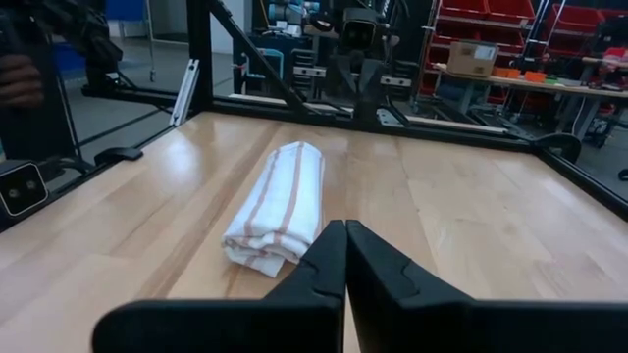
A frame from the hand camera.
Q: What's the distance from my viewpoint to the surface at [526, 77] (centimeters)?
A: 255.1
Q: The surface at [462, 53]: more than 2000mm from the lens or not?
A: Yes
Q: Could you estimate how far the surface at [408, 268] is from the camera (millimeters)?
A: 71
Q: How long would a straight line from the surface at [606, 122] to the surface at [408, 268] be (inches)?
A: 172.7
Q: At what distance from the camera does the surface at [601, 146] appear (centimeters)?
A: 345.4
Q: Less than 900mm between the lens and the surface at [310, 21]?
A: Yes
